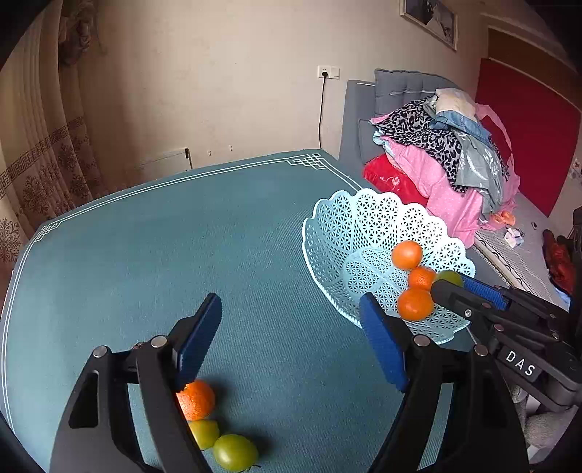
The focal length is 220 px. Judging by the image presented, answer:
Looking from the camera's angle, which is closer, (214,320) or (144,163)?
(214,320)

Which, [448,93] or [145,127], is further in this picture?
[448,93]

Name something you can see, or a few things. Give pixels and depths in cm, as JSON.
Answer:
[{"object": "table", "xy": [182, 237], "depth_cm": 28.9}]

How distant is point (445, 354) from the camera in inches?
2.49

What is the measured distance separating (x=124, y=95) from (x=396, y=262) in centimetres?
138.9

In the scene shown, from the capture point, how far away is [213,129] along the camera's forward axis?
116.4 cm

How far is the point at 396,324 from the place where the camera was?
8.3cm

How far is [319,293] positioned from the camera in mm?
239

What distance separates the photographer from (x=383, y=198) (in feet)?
0.944

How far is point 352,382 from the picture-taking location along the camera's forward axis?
0.169m

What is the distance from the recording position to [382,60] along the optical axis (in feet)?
3.989

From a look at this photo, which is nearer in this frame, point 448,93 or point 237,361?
point 237,361

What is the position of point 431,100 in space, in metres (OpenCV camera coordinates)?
(0.935, -0.900, 1.029)

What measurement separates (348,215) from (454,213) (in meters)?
0.982

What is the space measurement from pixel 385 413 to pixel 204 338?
0.181 meters

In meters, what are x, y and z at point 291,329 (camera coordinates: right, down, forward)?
(0.003, 0.090, 0.208)

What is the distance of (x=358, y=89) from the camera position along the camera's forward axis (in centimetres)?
124.7

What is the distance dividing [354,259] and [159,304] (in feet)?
0.778
